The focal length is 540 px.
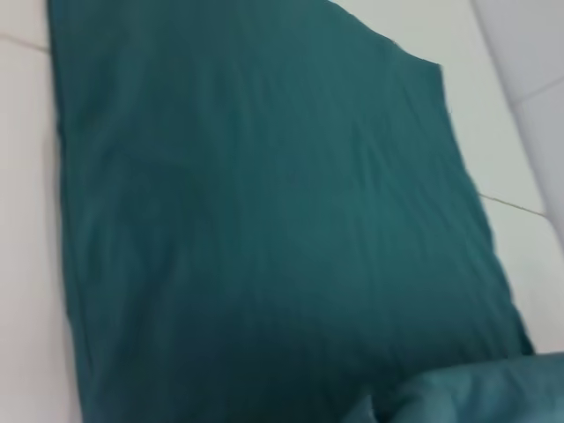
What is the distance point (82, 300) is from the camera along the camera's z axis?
0.273 metres

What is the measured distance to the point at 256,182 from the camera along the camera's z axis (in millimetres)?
398

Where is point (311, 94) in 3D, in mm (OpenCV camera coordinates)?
(32, -111, 494)

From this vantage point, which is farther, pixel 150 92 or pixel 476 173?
pixel 476 173

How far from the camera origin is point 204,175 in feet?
1.193

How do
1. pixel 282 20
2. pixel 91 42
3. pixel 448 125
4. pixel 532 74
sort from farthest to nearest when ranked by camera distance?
pixel 532 74 > pixel 448 125 > pixel 282 20 > pixel 91 42

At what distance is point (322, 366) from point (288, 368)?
3.3 cm

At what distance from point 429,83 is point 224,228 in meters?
0.436

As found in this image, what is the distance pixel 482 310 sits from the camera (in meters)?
0.558

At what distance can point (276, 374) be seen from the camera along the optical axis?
341 millimetres

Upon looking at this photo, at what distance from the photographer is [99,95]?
0.326m

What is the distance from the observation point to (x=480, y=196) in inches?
26.85

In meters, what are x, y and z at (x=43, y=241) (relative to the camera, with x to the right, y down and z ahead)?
(-0.117, 0.013, 0.273)

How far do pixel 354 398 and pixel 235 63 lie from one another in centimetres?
27.1

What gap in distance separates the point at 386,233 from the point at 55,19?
1.041ft

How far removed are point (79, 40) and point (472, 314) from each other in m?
0.433

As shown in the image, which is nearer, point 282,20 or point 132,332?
point 132,332

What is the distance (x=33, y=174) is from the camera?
28.3cm

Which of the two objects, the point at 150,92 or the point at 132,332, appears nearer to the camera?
the point at 132,332

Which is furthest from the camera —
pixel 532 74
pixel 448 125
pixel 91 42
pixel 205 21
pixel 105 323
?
pixel 532 74

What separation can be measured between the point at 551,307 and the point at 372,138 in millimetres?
361

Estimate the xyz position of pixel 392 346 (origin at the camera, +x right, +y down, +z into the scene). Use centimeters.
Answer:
(9.4, 10.6, 43.5)

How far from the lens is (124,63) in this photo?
1.146ft
